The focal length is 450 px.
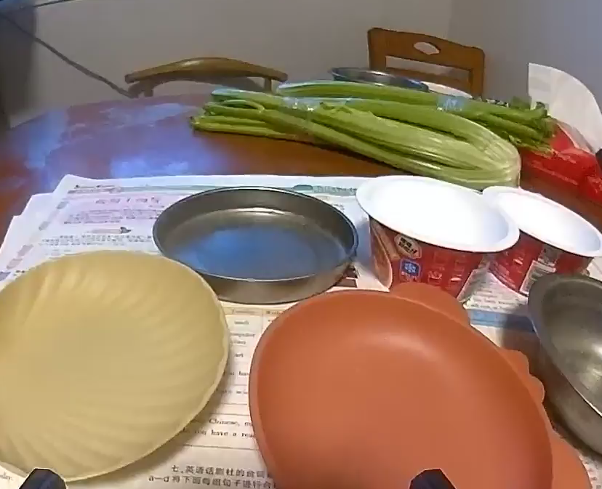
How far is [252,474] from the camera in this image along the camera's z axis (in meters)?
0.166

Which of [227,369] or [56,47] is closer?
[227,369]

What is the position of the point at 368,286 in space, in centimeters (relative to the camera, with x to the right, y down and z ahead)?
(4.4, 2.6, 28.9)

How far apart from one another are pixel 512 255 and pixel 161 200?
285mm

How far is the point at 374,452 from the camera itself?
0.179m

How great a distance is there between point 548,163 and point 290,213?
42.1 centimetres

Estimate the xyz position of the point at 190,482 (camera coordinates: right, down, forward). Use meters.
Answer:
(-0.044, 0.095, 0.159)

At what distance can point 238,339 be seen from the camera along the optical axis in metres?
0.235

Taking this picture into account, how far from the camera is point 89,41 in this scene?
1212mm

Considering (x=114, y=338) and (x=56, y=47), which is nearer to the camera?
(x=114, y=338)

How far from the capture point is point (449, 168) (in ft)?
1.545

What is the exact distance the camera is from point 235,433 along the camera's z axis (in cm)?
18.3

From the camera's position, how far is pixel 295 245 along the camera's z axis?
0.326m

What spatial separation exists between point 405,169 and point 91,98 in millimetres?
1198

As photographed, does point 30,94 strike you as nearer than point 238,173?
No

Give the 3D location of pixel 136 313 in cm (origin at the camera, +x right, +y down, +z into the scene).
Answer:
(-9.0, 3.6, 23.2)

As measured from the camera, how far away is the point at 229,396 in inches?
7.92

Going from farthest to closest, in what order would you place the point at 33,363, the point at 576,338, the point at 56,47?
the point at 56,47
the point at 576,338
the point at 33,363

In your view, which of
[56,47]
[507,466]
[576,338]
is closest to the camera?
[507,466]

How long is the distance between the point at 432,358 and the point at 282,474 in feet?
0.367

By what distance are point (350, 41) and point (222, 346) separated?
148.0 cm

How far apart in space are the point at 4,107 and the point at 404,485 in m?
1.551

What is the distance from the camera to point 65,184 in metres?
0.405
